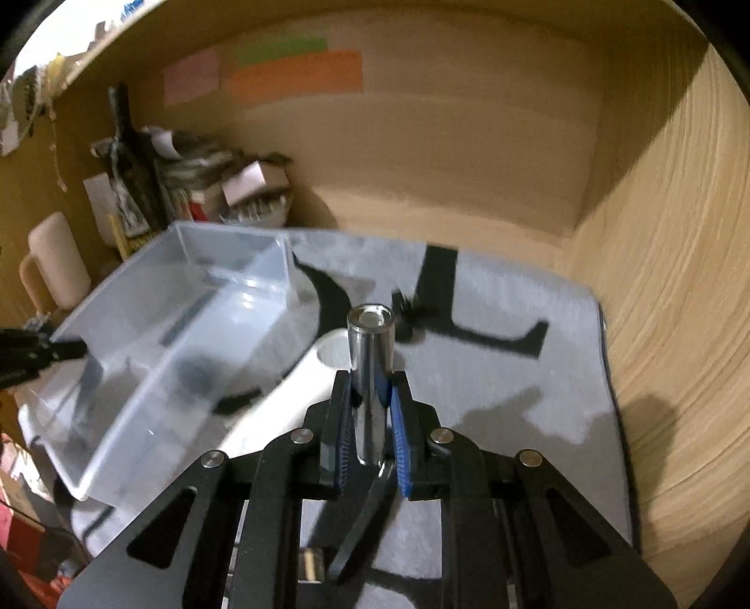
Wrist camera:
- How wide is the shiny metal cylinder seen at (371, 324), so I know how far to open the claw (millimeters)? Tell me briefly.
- The shiny metal cylinder seen at (371, 324) is roughly 15mm across.
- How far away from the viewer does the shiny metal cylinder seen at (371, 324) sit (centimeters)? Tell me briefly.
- From the viewpoint of this photo, the shiny metal cylinder seen at (371, 324) is 9.6cm away.
